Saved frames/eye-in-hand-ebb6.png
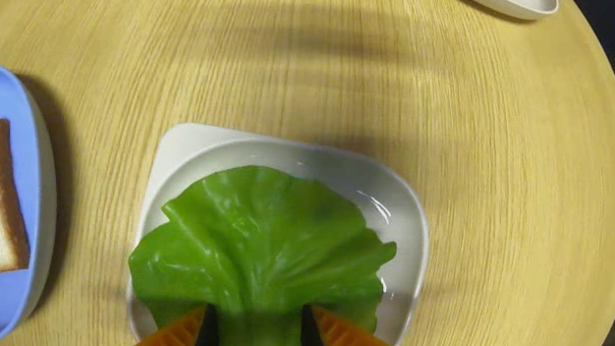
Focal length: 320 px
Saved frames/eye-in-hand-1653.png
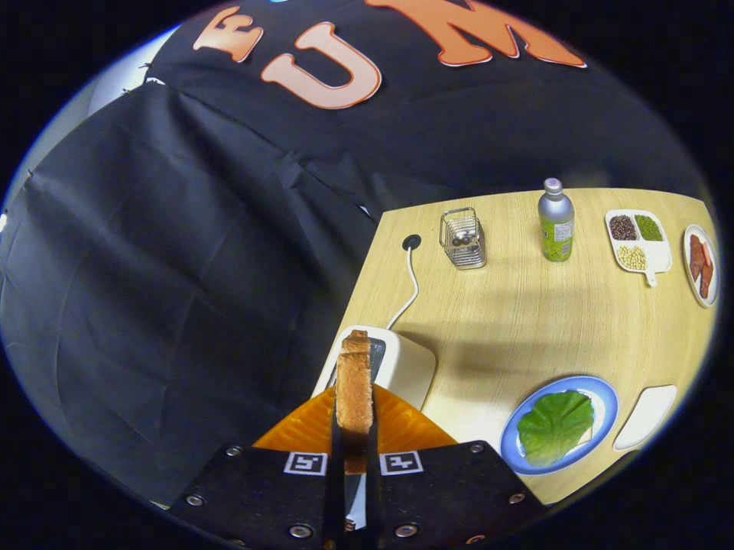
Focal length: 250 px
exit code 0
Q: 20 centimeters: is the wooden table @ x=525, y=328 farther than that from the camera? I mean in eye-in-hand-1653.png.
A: yes
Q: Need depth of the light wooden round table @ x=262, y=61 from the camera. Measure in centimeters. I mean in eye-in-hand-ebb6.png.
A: Seen from the camera, the light wooden round table @ x=262, y=61 lies at a depth of 18.1 centimeters.
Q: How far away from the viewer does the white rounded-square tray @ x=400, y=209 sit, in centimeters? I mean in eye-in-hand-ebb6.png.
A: From the lens, the white rounded-square tray @ x=400, y=209 is about 16.2 centimeters away.
